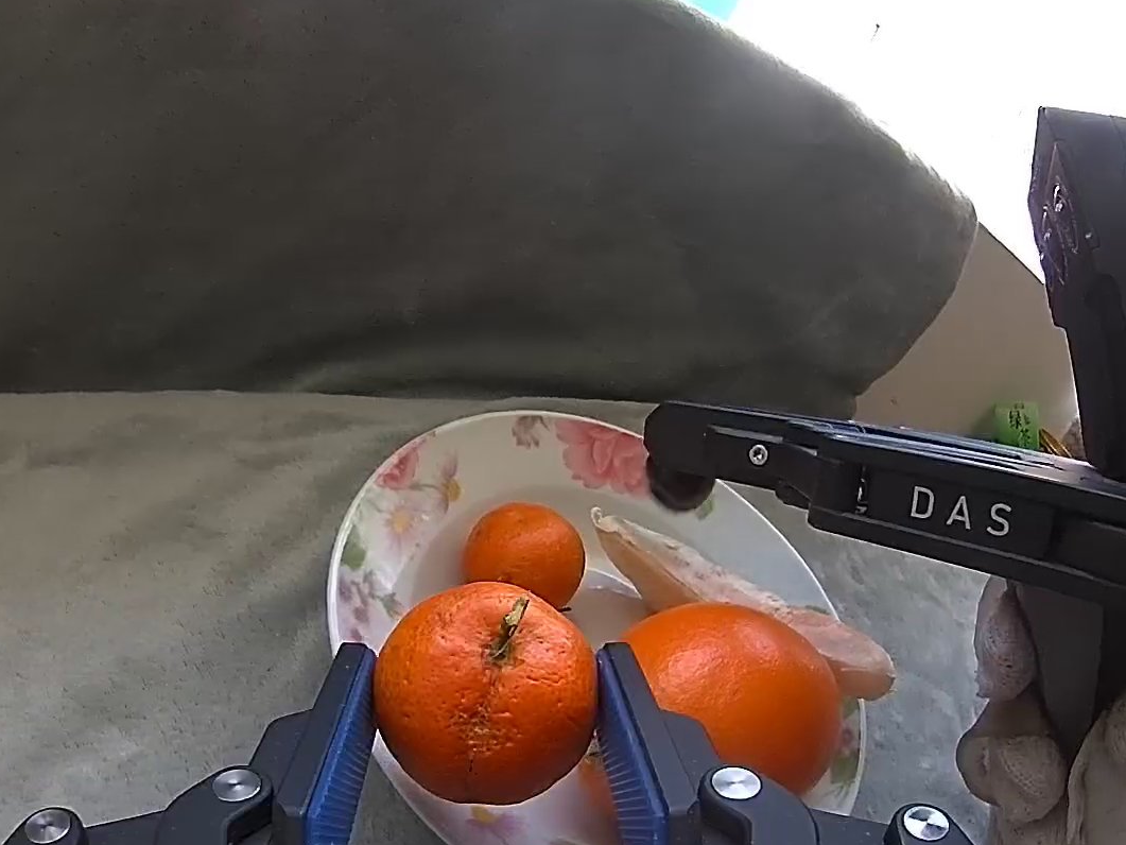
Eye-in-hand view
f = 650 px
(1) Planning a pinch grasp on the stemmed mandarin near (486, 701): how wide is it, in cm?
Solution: approx. 3.8 centimeters
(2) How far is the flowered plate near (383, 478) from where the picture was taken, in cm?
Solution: approx. 19.1 centimeters
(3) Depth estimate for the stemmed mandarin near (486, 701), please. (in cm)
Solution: approx. 9.7 centimeters
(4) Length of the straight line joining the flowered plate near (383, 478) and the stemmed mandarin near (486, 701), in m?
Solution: approx. 0.105 meters
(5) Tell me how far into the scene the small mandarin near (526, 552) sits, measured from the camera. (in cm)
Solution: approx. 18.7 centimeters
